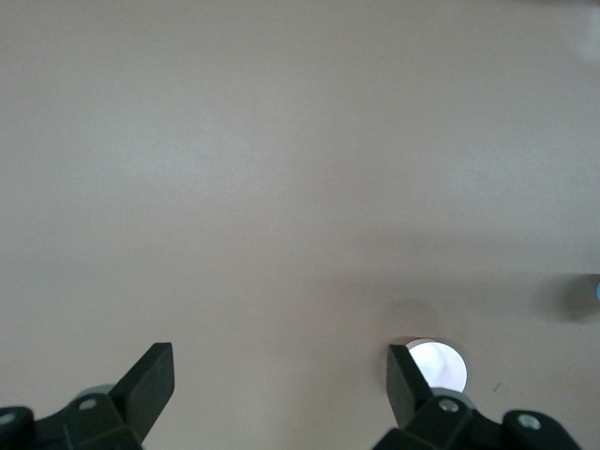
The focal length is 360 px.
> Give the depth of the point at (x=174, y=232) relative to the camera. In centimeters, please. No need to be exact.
63 centimeters
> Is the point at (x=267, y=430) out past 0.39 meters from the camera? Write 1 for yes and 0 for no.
1
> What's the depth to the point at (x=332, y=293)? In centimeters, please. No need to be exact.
63 centimeters
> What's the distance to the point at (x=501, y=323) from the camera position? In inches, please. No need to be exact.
25 inches
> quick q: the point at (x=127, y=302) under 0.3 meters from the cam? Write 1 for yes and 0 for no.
0
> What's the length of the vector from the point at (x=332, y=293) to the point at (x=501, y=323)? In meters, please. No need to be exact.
0.30 meters
